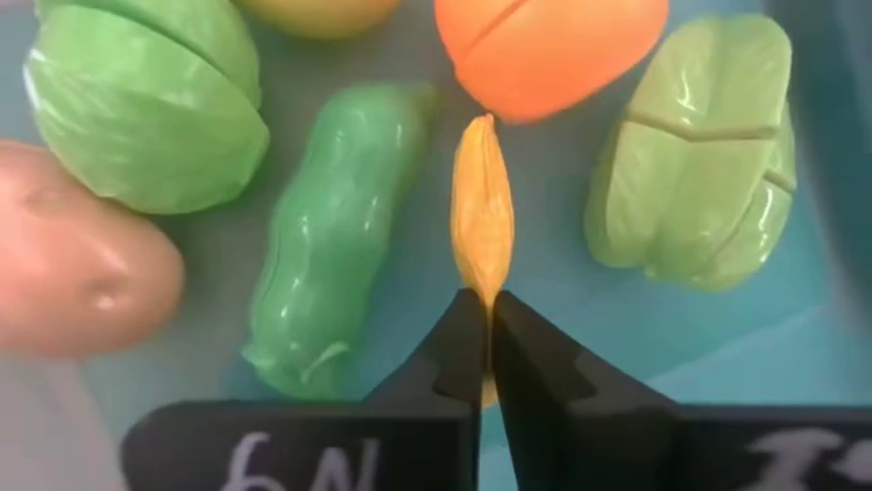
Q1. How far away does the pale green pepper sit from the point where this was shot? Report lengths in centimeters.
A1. 10.5 cm

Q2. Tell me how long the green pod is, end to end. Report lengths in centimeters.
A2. 7.8 cm

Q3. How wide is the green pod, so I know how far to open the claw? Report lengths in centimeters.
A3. 2.8 cm

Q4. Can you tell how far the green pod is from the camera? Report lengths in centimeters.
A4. 10.1 cm

